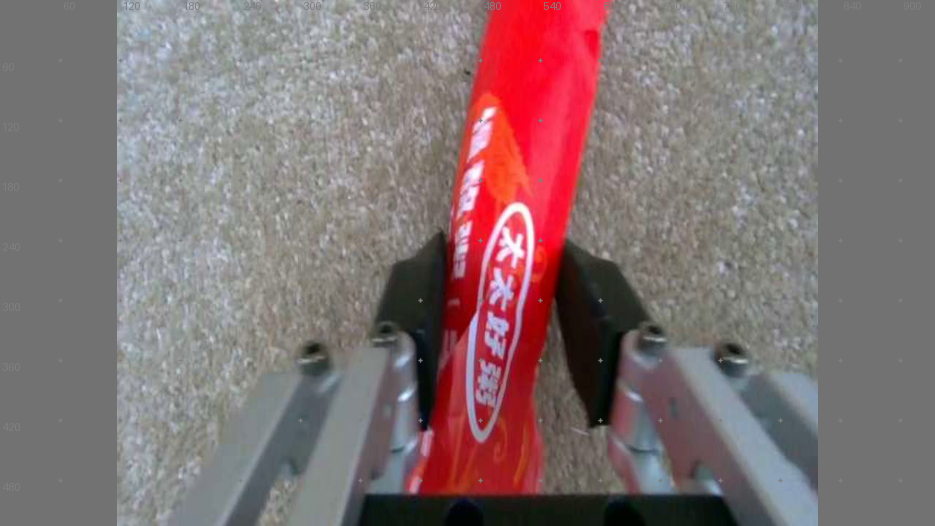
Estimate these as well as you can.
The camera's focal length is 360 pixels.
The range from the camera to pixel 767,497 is five centimetres.
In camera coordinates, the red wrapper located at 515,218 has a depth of twelve centimetres.
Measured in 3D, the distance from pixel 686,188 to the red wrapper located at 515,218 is eight centimetres.
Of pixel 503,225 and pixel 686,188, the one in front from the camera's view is pixel 503,225.
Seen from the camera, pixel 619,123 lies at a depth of fifteen centimetres.
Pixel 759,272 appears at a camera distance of fourteen centimetres.
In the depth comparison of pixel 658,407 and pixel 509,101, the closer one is pixel 658,407.
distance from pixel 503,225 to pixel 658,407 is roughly six centimetres
